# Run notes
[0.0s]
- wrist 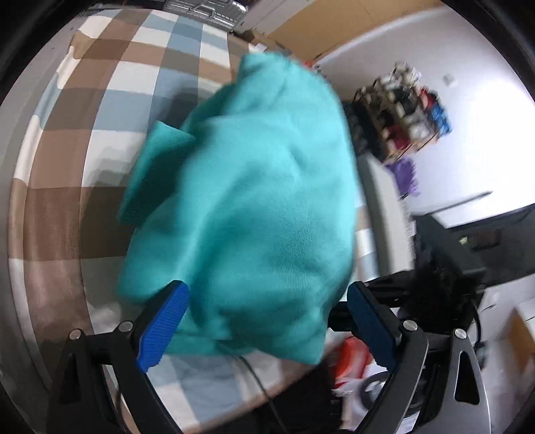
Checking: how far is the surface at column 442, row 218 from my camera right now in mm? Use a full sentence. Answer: The distance from the camera to the surface at column 442, row 218 comes out to 1079 mm.
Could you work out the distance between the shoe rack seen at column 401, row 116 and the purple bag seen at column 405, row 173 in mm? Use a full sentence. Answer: The shoe rack seen at column 401, row 116 and the purple bag seen at column 405, row 173 are 402 mm apart.
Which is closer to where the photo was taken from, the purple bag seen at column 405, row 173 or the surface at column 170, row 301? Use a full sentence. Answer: The purple bag seen at column 405, row 173 and the surface at column 170, row 301 differ in depth, and the closer of them is the surface at column 170, row 301.
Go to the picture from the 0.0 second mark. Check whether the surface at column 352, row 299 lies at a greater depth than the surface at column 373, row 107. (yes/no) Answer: No
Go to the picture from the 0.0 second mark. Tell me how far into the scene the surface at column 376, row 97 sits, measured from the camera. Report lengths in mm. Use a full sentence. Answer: Relative to the camera, the surface at column 376, row 97 sits at a depth of 1131 mm.
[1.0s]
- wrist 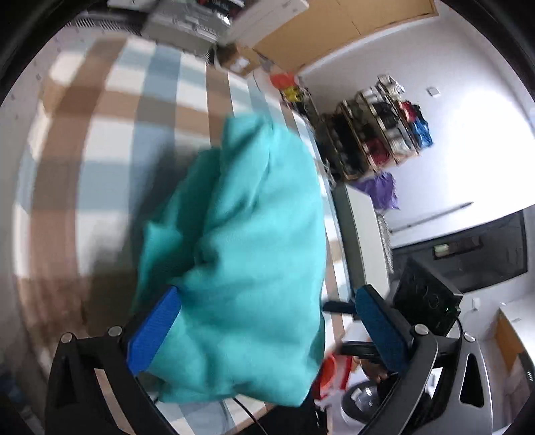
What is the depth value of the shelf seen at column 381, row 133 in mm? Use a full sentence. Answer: The shelf seen at column 381, row 133 is at a depth of 1134 mm.
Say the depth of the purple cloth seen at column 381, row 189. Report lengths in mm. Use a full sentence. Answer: Looking through the camera, the purple cloth seen at column 381, row 189 is about 1172 mm away.
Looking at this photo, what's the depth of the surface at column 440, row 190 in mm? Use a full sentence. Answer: The camera is separated from the surface at column 440, row 190 by 1069 mm.
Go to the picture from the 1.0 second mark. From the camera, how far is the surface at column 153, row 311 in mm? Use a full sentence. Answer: The surface at column 153, row 311 is at a depth of 74 mm.
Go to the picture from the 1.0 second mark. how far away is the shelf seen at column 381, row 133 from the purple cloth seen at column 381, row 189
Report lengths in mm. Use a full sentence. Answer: The Euclidean distance from the purple cloth seen at column 381, row 189 to the shelf seen at column 381, row 133 measures 395 mm.
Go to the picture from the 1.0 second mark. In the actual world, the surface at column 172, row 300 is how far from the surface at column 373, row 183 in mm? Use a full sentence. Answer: The segment joining the surface at column 172, row 300 and the surface at column 373, row 183 has a length of 1384 mm.
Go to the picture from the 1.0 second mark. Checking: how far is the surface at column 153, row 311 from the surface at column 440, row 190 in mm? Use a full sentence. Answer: The surface at column 440, row 190 lies at a distance from the surface at column 153, row 311 of about 1658 mm.
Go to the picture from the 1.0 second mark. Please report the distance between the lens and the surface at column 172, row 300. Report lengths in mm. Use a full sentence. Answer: From the lens, the surface at column 172, row 300 is about 94 mm away.
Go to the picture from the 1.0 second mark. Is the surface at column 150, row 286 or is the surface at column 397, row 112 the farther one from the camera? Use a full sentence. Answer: For the surface at column 150, row 286 versus the surface at column 397, row 112, the deeper object is the surface at column 397, row 112.
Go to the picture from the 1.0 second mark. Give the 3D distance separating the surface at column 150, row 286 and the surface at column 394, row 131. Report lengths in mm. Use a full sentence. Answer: The surface at column 150, row 286 and the surface at column 394, row 131 sit about 1477 mm from each other.
